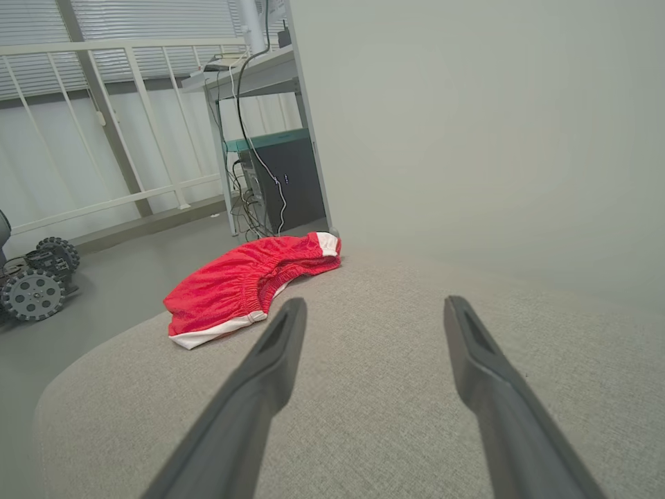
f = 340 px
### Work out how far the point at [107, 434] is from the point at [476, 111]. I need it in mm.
709 millimetres.

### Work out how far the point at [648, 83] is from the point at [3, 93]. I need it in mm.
2720 millimetres.

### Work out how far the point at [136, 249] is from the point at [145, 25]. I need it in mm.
1431 millimetres.

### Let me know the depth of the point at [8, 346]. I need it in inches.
54.0 inches.

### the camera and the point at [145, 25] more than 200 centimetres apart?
Yes.

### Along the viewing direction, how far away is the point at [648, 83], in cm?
42.9 centimetres.

